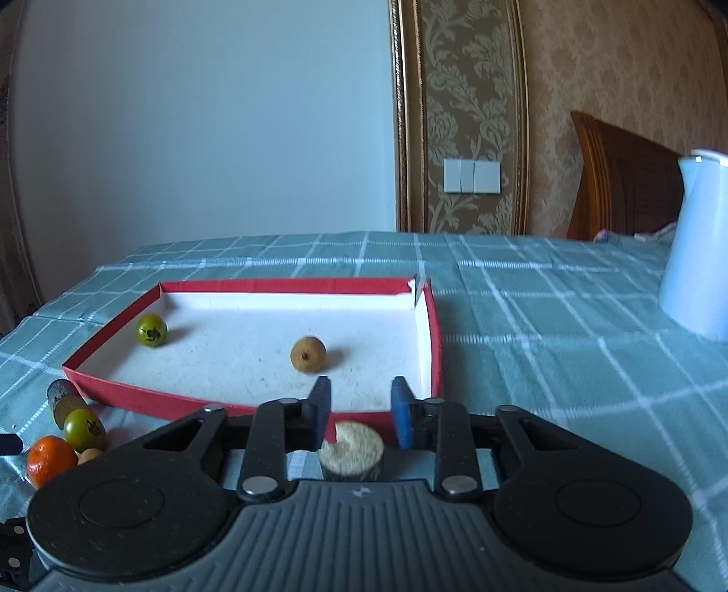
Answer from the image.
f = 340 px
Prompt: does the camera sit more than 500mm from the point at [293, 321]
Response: No

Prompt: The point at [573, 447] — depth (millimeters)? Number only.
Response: 64

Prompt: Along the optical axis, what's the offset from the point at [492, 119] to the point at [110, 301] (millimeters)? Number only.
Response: -361

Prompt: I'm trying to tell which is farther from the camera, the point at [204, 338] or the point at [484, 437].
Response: point at [204, 338]

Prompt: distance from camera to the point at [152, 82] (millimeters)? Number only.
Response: 659

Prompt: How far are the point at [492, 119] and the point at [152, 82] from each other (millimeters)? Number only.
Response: 954

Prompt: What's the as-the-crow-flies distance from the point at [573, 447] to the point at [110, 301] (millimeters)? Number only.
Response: 567

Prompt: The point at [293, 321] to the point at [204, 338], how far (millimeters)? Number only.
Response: 95

